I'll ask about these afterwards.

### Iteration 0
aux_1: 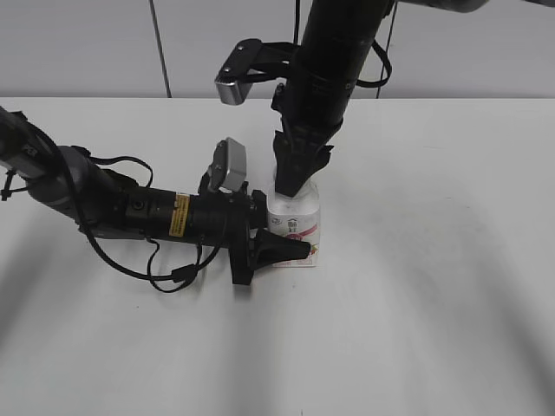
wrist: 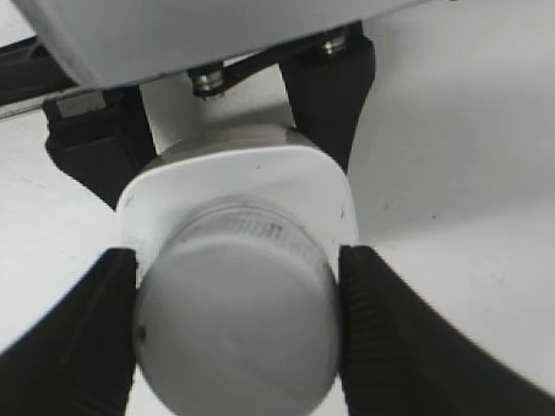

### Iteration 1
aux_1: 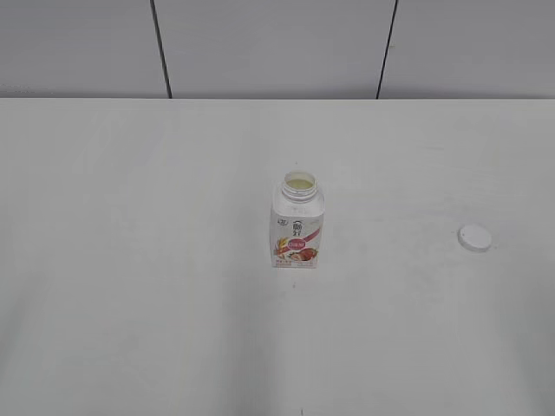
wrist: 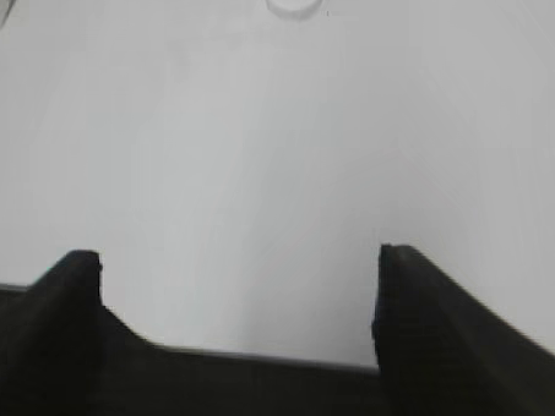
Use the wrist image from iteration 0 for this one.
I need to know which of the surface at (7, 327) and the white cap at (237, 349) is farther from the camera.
I'd go with the surface at (7, 327).
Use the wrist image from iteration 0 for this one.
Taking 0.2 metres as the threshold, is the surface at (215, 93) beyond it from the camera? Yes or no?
no
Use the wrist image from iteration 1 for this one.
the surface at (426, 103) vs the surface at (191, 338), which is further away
I'd go with the surface at (426, 103).
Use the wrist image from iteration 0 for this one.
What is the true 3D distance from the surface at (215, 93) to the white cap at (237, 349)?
Approximately 0.069 metres.
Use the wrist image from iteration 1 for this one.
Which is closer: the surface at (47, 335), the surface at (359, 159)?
the surface at (47, 335)
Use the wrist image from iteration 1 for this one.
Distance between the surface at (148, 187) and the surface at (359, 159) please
Roughly 0.130 metres.
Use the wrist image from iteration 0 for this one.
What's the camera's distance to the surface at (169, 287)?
The camera is 0.105 metres from the surface at (169, 287).
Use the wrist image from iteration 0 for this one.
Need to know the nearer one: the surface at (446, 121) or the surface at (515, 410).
The closer one is the surface at (515, 410).
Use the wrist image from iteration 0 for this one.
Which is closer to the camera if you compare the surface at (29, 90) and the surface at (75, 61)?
The surface at (75, 61) is nearer.
